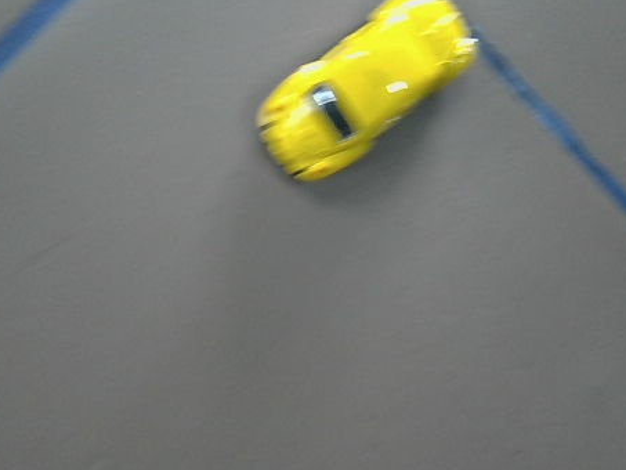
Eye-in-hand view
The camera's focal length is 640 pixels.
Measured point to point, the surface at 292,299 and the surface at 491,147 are 12.9 centimetres apart.
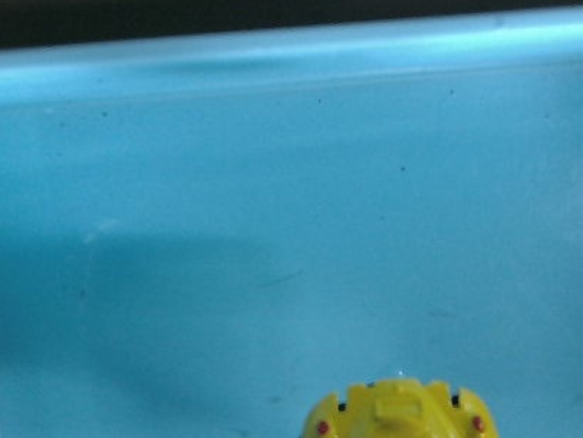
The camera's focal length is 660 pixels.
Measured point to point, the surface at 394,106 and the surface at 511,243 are 6.5 centimetres apart.
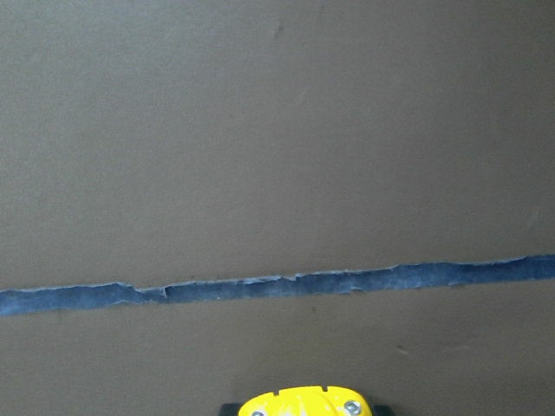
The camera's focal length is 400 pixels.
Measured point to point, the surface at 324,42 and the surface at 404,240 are 9.1 centimetres apart.
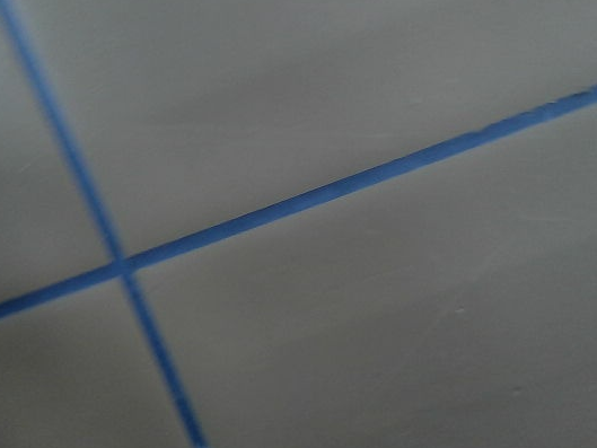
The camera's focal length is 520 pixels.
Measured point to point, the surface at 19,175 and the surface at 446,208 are 26.6 centimetres apart.
